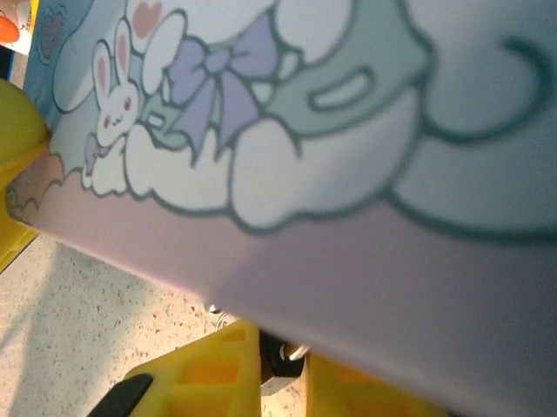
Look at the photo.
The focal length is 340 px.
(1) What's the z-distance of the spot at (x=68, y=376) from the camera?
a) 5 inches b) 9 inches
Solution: b) 9 inches
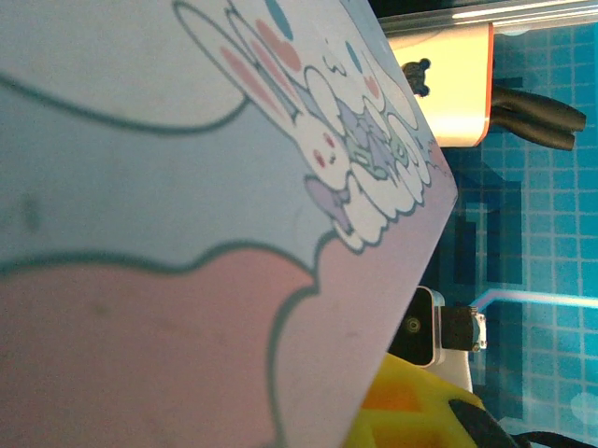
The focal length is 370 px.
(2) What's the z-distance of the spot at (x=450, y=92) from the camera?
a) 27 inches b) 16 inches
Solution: b) 16 inches
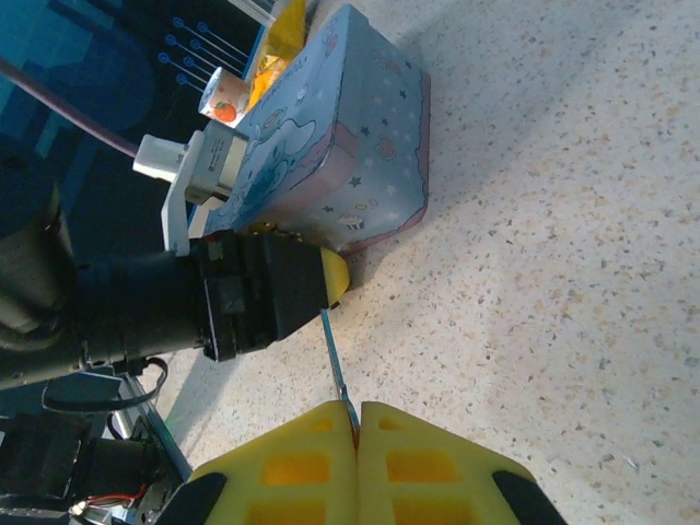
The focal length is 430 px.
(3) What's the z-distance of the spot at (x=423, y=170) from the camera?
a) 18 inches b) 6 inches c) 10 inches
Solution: c) 10 inches
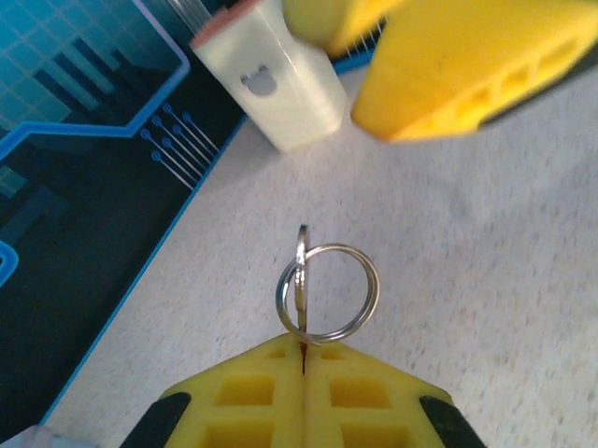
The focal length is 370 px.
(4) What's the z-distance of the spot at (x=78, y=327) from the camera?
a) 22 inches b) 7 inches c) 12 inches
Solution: a) 22 inches
